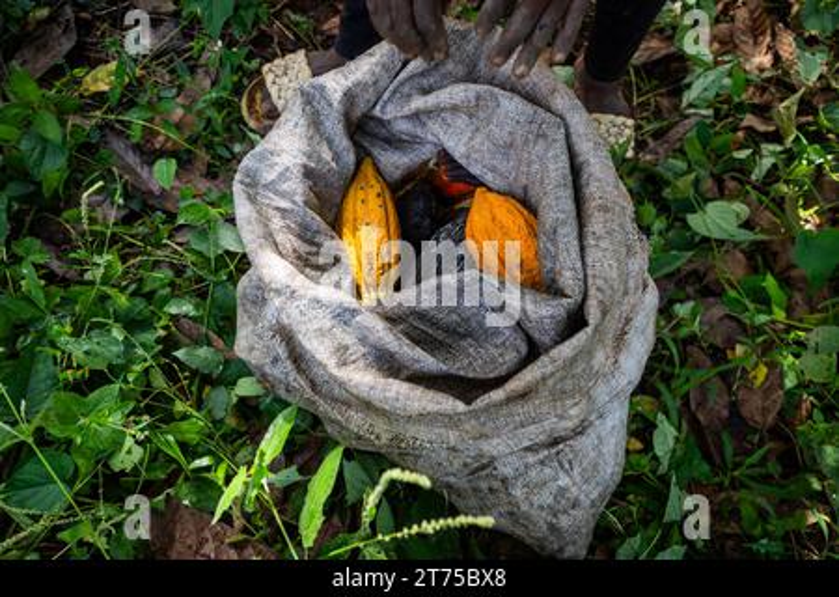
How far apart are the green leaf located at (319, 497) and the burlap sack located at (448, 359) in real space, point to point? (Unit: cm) That's roughly 22.2 cm.
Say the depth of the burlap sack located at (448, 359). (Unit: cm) Maybe 139.4 cm.
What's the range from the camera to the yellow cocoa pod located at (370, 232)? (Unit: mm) 1519 mm, roughly.
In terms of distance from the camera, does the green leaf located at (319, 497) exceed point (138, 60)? nope
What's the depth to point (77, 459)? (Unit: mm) Somewhere near 1488 mm.
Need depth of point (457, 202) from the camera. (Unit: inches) 64.7 in, roughly.
